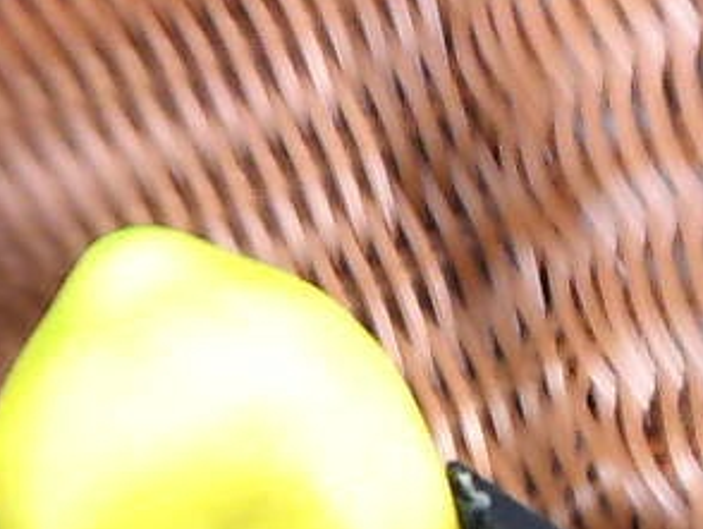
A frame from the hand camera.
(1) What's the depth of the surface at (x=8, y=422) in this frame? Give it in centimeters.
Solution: 10.9
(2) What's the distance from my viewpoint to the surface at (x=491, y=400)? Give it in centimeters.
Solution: 17.6
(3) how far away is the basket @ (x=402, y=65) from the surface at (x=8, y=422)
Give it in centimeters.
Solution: 9.0
